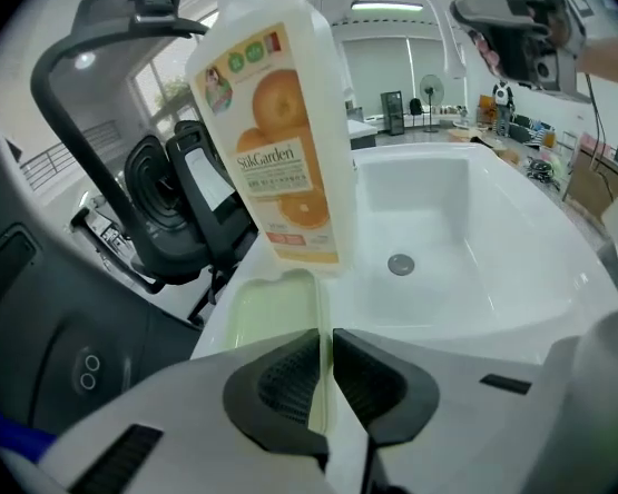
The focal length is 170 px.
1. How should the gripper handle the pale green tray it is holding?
Grip its edge firmly and keep it level
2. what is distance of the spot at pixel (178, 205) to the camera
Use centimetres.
41.5 centimetres
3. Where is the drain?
The drain is in the bottom of the white sink.
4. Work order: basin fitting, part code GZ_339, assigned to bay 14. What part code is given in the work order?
GZ_339
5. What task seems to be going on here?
Handling a tray at a sink
